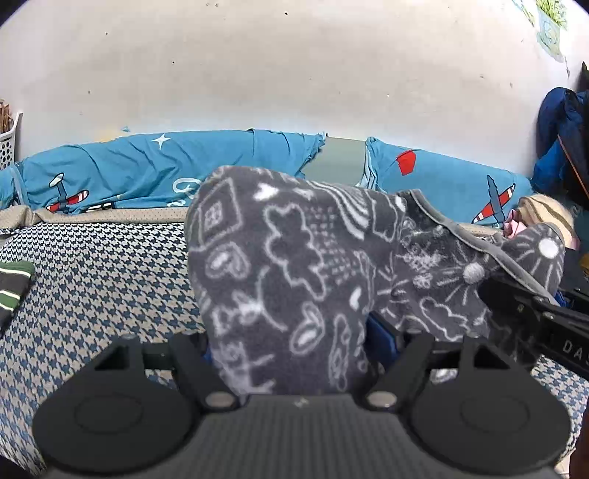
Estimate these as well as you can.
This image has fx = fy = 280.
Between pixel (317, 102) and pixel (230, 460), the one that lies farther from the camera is pixel (317, 102).
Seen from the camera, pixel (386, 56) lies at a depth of 0.51 m.
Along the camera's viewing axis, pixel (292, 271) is 0.10 m out.
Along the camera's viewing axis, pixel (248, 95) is 0.55 m out.
